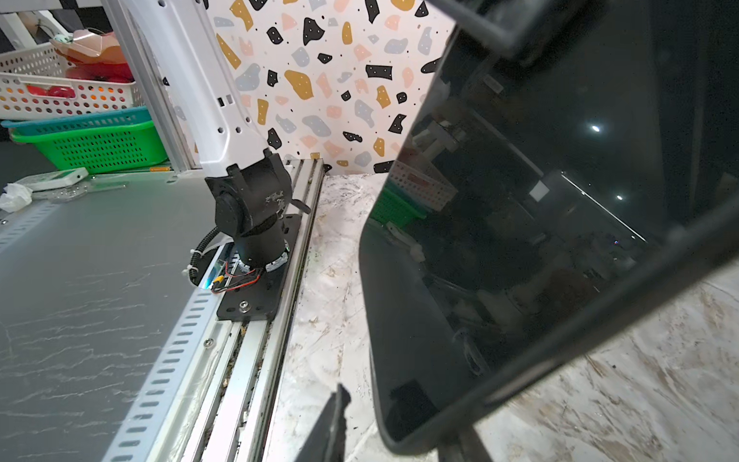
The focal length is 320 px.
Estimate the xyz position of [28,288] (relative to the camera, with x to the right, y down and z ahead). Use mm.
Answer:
(-458, 72, 475)

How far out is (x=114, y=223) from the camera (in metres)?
0.580

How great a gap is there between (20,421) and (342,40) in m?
0.640

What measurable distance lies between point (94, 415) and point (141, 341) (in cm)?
7.7

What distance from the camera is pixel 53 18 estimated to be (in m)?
0.824

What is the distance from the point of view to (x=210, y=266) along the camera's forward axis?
0.483m

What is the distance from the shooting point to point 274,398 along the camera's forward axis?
13.54 inches

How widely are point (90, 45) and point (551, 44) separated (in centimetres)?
101.6

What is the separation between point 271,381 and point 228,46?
563 millimetres

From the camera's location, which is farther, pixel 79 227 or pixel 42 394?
pixel 79 227

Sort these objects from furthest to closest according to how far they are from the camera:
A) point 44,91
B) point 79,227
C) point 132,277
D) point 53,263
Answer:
1. point 44,91
2. point 79,227
3. point 53,263
4. point 132,277

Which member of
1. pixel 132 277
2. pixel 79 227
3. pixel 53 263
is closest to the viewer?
pixel 132 277

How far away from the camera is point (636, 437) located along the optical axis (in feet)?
0.914

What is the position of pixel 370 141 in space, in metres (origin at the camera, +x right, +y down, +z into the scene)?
(0.005, -0.186, 0.714)

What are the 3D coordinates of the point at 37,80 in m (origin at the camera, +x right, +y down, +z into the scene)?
(-0.589, -0.252, 0.620)

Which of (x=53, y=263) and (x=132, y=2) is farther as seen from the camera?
(x=53, y=263)

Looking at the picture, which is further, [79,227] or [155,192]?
[155,192]

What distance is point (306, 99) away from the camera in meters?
0.670

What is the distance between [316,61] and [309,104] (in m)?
0.080

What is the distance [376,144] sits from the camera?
71.8 centimetres

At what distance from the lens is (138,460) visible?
0.301 meters

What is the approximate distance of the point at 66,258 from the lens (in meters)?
0.519

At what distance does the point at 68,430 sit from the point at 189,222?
308 millimetres
